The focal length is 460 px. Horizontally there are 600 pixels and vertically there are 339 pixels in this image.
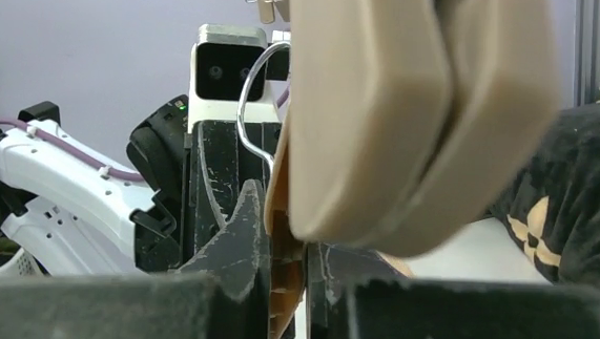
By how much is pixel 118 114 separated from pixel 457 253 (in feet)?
1.987

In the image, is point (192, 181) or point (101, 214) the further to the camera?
point (101, 214)

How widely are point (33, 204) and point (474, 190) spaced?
1.692 ft

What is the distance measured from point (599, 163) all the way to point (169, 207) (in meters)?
0.531

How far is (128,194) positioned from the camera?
0.404m

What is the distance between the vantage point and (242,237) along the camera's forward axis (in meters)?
0.096

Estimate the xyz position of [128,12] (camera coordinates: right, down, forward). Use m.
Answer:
(-0.262, -0.241, 0.676)

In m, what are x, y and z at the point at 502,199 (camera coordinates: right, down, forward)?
(0.328, 0.049, 0.739)

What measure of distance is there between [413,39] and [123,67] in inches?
28.76

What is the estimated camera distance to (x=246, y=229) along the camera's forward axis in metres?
0.101

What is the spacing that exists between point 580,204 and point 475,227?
0.816 ft

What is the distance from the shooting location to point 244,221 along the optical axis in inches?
4.17

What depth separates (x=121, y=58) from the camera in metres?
0.702

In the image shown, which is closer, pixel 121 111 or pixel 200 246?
pixel 200 246

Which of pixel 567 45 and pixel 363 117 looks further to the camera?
pixel 567 45

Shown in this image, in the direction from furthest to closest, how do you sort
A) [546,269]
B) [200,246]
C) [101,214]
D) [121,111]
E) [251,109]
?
1. [121,111]
2. [546,269]
3. [101,214]
4. [251,109]
5. [200,246]

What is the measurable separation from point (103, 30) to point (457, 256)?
67.1 cm

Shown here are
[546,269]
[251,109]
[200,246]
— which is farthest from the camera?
[546,269]

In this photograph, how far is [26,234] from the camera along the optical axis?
19.34 inches

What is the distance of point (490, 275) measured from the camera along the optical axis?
2.316 feet

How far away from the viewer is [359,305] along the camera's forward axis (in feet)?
0.111

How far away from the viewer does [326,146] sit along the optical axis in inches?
2.66

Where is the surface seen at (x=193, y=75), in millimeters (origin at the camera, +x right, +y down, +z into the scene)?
(-64, -57, 270)
